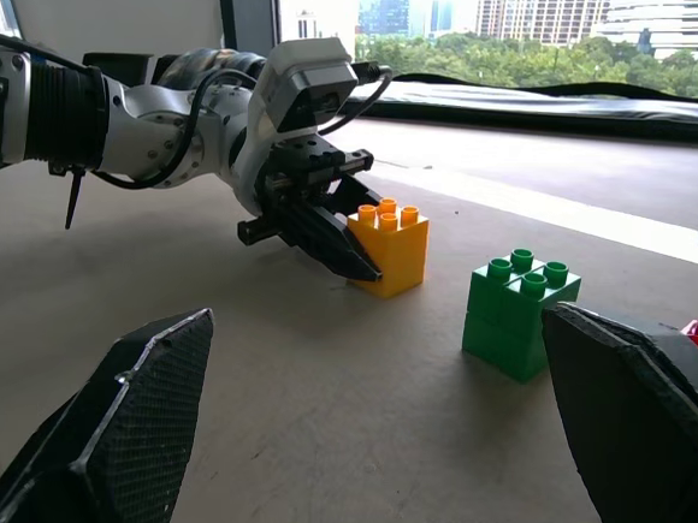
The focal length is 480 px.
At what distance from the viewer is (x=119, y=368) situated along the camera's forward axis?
6.9cm

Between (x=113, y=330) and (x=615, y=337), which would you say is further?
(x=113, y=330)

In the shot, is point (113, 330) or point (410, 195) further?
point (410, 195)

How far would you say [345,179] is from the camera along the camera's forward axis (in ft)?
1.019

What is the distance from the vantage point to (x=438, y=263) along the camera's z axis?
0.293 metres

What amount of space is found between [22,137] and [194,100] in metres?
0.101

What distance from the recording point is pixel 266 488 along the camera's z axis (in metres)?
0.152

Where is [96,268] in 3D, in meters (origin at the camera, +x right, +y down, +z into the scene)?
(-0.153, 0.004, 0.284)

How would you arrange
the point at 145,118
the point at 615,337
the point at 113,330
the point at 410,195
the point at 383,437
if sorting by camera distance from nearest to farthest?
1. the point at 615,337
2. the point at 383,437
3. the point at 113,330
4. the point at 145,118
5. the point at 410,195

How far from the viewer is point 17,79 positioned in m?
0.247

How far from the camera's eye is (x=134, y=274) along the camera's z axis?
0.279m

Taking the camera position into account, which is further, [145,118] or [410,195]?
[410,195]

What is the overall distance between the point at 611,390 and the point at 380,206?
0.637ft

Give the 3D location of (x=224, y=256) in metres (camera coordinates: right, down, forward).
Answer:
(-0.079, -0.003, 0.301)

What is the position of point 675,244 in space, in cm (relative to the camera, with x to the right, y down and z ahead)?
(21.2, -1.1, 31.4)

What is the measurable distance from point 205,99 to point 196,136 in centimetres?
2.6

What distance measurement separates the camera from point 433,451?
0.545 feet

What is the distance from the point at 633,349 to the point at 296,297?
7.88 inches

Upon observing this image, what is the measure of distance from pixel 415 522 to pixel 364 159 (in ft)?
0.713

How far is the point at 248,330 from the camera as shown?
0.759 ft

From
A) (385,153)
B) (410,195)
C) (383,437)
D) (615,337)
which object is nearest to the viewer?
(615,337)

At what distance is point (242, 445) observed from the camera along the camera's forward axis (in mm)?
168

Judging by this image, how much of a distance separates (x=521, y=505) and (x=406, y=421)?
0.157ft
